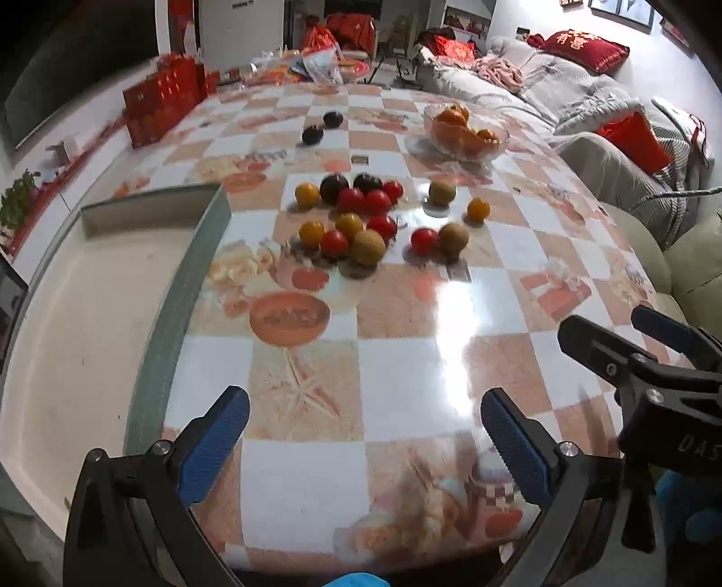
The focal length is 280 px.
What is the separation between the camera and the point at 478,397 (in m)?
0.157

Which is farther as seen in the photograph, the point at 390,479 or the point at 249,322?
the point at 249,322

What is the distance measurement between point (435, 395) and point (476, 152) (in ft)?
0.994

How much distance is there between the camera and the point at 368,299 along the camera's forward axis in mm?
190

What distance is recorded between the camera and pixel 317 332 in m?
0.173

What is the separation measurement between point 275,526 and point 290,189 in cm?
27.0

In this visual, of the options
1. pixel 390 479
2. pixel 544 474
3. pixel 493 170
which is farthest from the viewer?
pixel 493 170

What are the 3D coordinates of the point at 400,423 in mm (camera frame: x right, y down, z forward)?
(20, 64, 145)

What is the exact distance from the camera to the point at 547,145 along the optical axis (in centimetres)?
45.4

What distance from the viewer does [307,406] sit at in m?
0.146

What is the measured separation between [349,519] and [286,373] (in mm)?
90

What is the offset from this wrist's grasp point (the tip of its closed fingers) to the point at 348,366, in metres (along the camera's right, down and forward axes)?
(-0.009, -0.001, 0.032)

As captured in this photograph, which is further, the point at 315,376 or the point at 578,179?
the point at 578,179

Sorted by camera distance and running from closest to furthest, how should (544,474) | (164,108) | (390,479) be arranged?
(544,474), (390,479), (164,108)

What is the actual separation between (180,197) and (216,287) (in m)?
0.109

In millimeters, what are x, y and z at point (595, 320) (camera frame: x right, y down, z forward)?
(229, 11, 204)

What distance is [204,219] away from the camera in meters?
0.162

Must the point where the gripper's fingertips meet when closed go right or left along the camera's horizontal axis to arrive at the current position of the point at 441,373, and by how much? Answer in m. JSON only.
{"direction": "right", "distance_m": 0.049}

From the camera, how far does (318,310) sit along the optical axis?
182 mm

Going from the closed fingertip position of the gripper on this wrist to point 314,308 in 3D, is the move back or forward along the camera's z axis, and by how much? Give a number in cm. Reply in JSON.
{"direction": "forward", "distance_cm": 5.2}

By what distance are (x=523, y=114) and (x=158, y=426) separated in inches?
58.81

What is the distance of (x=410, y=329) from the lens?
0.593 ft

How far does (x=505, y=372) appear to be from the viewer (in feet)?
0.553

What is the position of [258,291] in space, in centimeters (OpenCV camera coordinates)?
(-7.4, -1.2, 18.4)

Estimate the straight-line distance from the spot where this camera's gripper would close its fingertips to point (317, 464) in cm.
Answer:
5.3

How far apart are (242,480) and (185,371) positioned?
77 mm

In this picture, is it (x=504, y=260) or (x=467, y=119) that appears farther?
(x=467, y=119)
